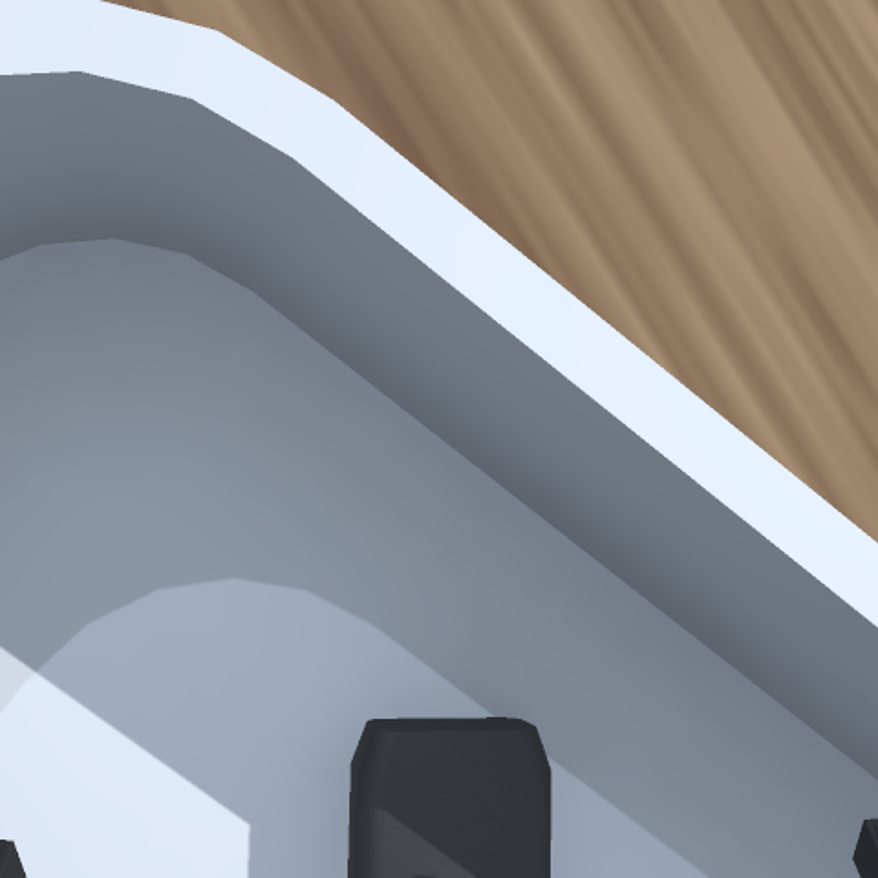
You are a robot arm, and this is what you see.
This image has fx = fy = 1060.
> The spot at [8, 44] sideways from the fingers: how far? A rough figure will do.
41 mm to the left or so.
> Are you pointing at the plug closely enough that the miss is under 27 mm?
yes
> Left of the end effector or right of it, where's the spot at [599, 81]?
Should be right.
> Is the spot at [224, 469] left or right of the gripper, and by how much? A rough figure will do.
Looks like 30 mm to the left.
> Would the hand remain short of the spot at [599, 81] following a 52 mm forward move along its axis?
yes
